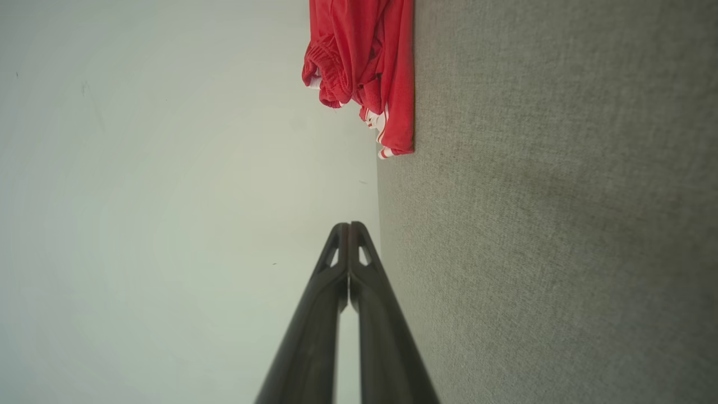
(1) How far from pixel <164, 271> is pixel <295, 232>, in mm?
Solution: 315
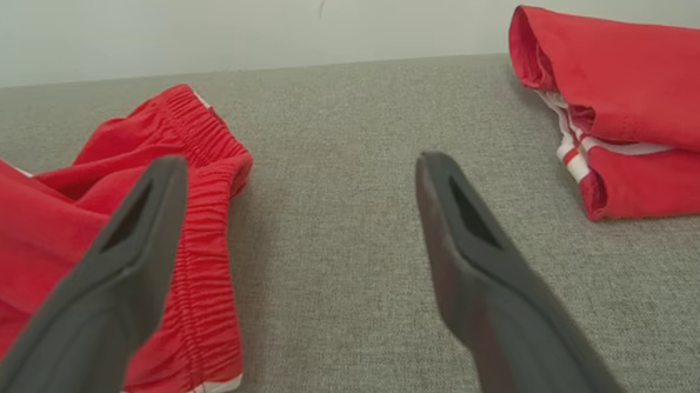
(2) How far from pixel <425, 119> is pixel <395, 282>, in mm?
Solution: 128
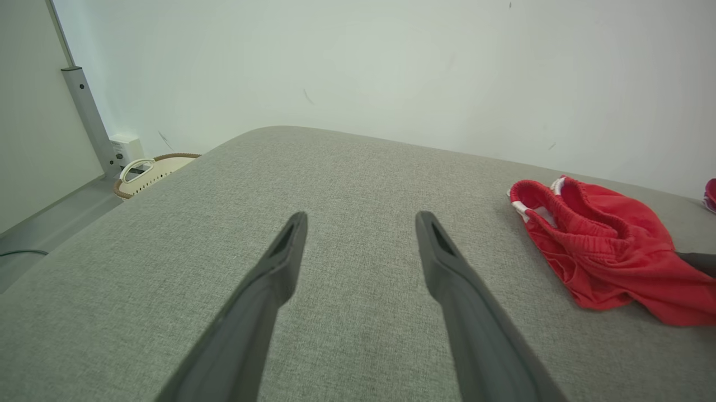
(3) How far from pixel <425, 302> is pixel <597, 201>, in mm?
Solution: 198
